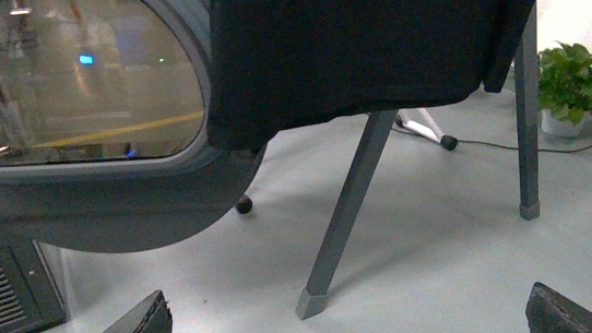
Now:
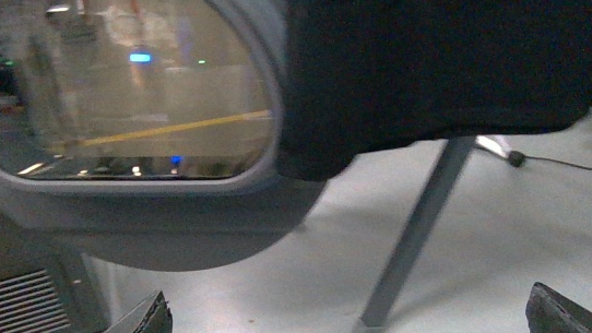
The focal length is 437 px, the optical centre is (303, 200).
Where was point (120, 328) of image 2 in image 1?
on the gripper
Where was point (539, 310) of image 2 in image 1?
on the gripper
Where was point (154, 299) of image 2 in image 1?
on the gripper
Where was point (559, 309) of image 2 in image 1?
on the gripper
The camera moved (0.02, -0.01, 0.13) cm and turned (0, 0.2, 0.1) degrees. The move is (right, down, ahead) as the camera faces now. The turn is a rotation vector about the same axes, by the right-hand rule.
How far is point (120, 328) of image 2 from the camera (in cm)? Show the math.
In image 1: it moves with the camera, so can't triangulate
Estimated depth ≈ 8.4 cm
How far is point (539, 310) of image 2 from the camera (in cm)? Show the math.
In image 1: it moves with the camera, so can't triangulate
Estimated depth ≈ 9.5 cm
